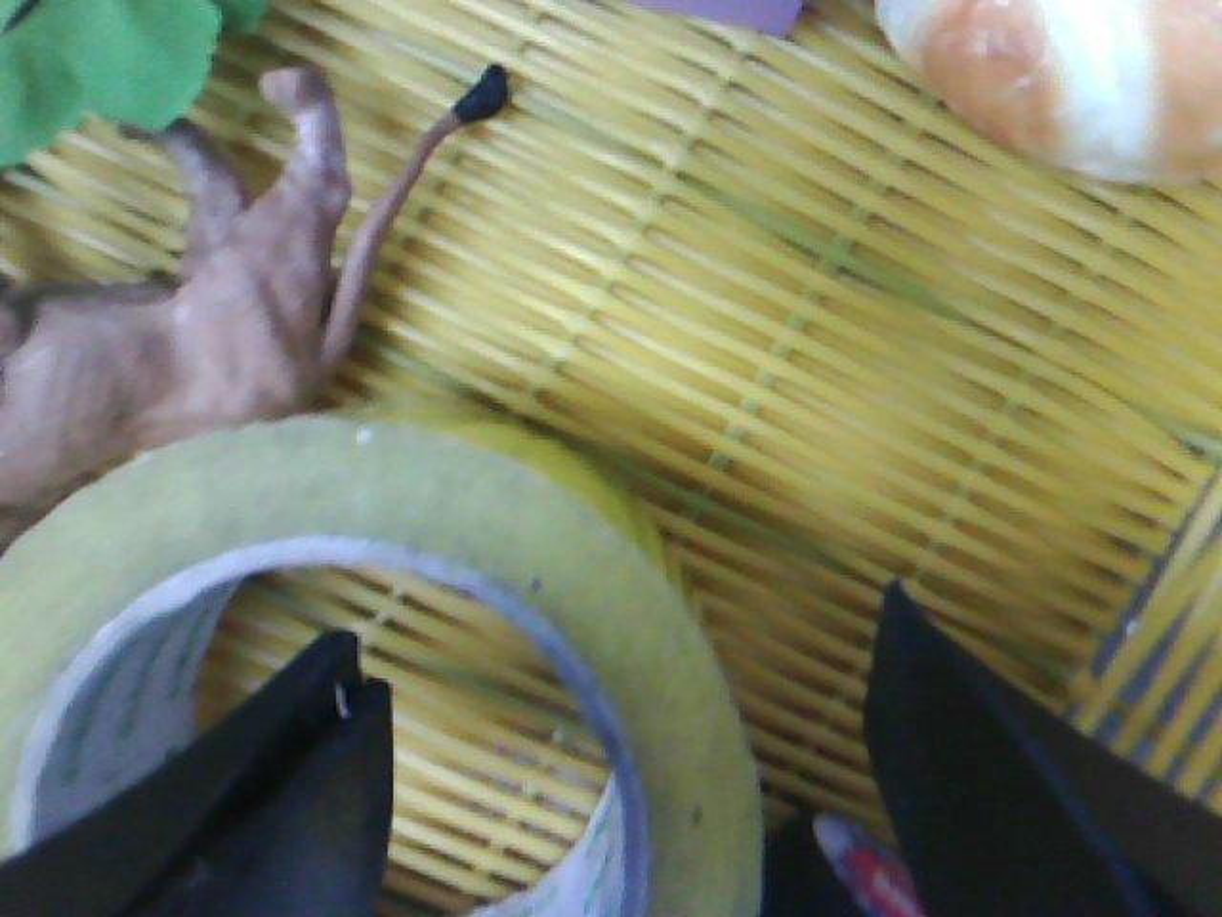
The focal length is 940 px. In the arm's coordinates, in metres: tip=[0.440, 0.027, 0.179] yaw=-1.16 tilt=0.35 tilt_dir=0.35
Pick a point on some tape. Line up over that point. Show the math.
Tape: at (117, 587)
Spot straight below the gripper: (628, 682)
Error right in the picture ≈ -0.066 m
Error up in the picture ≈ 0.014 m
Picture right, in the arm's axes = (cos(yaw), sin(yaw)) = (cos(-1.16), sin(-1.16)) = (0.399, -0.917)
Picture up, in the arm's axes = (-sin(yaw), cos(yaw)) = (0.917, 0.399)
Move = error right × picture right + error up × picture up = -0.066 × (0.399, -0.917) + 0.014 × (0.917, 0.399) = (-0.013, 0.066) m
Goal = tip + move = (0.440, 0.027) + (-0.013, 0.066) = (0.427, 0.093) m
Length of the move = √((-0.013)² + 0.066²) = 0.067 m
Lined up before moving (within 0.02 m)? 0.067 ≥ 0.02, so no
